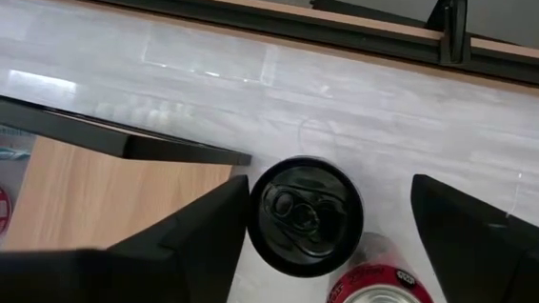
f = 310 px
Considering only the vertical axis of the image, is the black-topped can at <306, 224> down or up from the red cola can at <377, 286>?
up
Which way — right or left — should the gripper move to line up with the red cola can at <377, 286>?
right
